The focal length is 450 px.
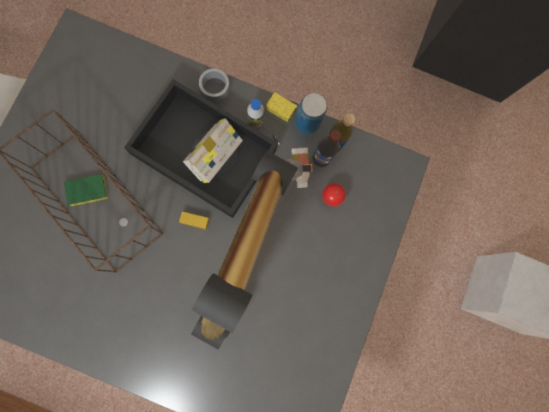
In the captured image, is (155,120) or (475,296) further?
(475,296)

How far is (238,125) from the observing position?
1.404 meters

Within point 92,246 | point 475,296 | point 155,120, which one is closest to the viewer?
point 92,246

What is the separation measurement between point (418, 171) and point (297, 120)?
42.7 centimetres

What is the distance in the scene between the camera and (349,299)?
4.572ft

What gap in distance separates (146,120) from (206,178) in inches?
10.37

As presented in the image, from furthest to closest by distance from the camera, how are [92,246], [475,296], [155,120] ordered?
[475,296] → [155,120] → [92,246]

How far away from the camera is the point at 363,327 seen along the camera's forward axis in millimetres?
1382

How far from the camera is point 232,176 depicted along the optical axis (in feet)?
4.696

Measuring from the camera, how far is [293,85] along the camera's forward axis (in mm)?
2512

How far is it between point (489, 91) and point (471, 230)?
2.551 ft

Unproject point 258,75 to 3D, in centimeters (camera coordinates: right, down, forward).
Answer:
(-8.8, -71.7, 250.8)

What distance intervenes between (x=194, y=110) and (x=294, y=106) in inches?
12.69

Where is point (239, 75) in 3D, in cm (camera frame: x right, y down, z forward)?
(-19.1, -72.0, 250.2)

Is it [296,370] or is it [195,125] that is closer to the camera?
[296,370]

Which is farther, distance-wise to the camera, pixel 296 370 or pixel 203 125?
pixel 203 125

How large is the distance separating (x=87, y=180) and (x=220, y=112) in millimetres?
454

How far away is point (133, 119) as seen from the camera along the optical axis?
56.88 inches

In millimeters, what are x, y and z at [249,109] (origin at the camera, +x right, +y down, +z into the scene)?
(-76, -289, 1362)

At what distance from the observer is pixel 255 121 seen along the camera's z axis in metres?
1.407

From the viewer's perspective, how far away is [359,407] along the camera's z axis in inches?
88.54

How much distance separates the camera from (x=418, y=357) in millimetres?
2308

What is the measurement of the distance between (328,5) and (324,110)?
1.552 meters
